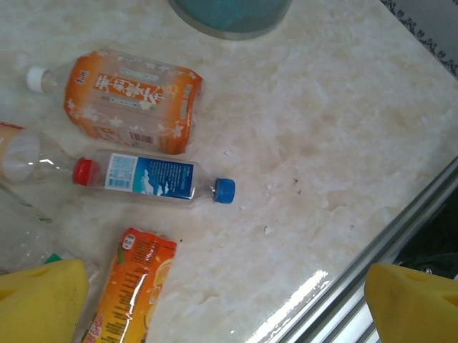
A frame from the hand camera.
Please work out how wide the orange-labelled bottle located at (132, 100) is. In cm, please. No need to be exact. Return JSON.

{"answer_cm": 10}

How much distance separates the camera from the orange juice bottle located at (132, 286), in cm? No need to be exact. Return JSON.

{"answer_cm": 27}

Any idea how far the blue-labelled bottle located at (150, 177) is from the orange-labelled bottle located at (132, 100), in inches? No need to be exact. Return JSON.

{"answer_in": 3}

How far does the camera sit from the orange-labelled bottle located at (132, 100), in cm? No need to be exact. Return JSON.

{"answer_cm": 31}

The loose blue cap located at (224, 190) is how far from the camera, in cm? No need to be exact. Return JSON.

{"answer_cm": 33}

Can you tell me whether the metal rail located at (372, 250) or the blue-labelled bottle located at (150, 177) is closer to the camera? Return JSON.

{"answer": "blue-labelled bottle"}

